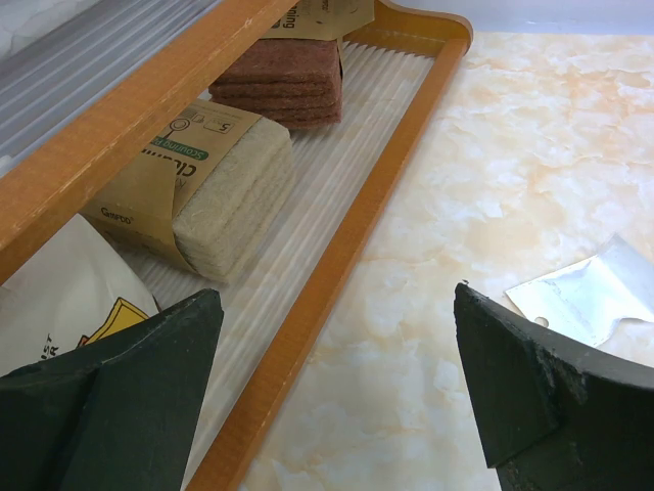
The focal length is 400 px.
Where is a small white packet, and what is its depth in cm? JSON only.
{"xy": [588, 297], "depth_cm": 23.8}
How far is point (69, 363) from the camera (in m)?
0.079
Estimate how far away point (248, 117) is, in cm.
25.9
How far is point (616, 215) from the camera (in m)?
0.279
